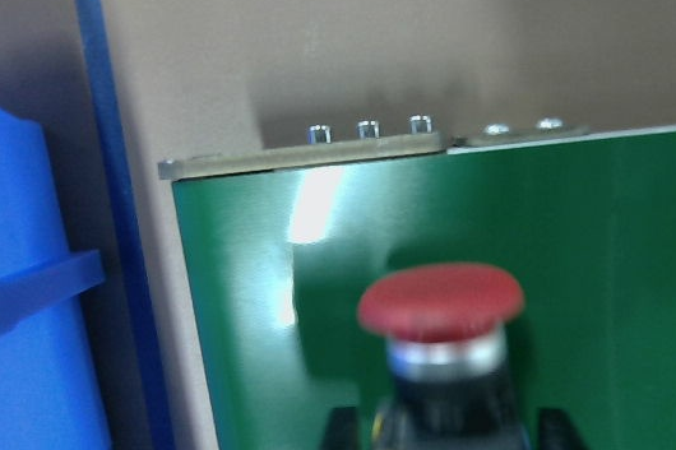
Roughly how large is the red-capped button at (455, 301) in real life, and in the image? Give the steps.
Physical size ≈ 4.7 cm
Edge pixels: (358, 309), (523, 297)
Size in the image = √((523 - 358)² + (309 - 297)²) = 165 px
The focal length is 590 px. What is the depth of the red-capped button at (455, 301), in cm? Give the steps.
Depth = focal length · physical size / size in the image = 590 · 4.7 / 165 = 16.8 cm
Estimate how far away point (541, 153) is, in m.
0.161
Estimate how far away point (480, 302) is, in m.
0.153
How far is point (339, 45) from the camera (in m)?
0.223
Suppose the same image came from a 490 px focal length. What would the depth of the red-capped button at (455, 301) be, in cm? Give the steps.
Depth = focal length · physical size / size in the image = 490 · 4.7 / 165 = 14.0 cm
